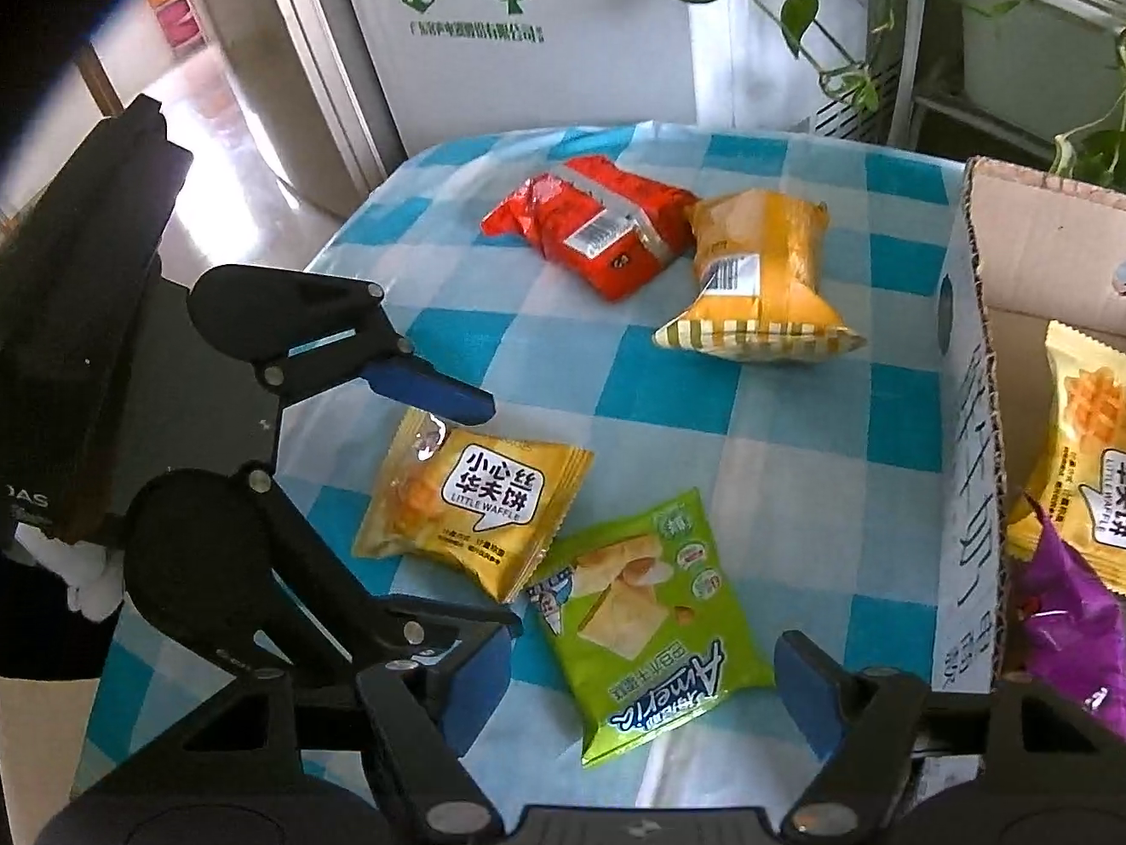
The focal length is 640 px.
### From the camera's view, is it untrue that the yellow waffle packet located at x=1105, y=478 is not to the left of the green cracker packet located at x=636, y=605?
no

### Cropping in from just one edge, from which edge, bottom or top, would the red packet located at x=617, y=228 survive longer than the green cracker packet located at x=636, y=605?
bottom

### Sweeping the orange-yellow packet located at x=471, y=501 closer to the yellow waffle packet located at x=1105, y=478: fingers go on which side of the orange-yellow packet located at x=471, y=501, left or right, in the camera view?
left

